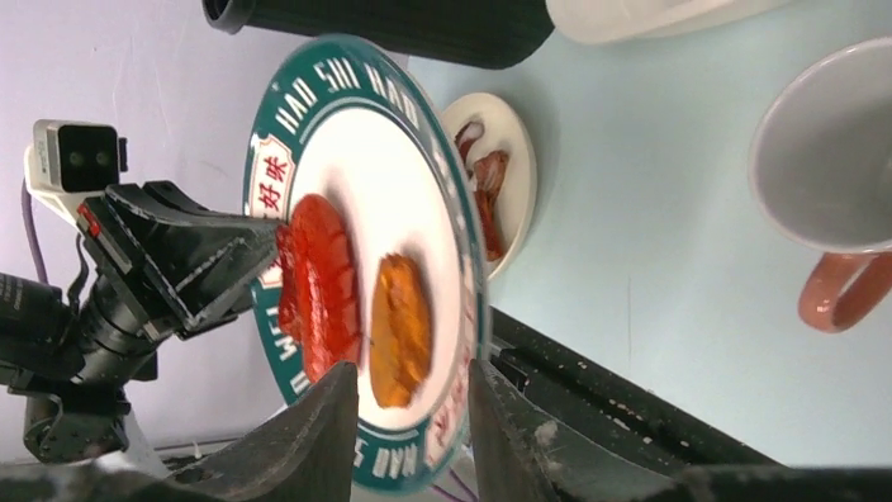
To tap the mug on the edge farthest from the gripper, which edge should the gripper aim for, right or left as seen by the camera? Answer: Right
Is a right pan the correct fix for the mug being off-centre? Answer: Yes
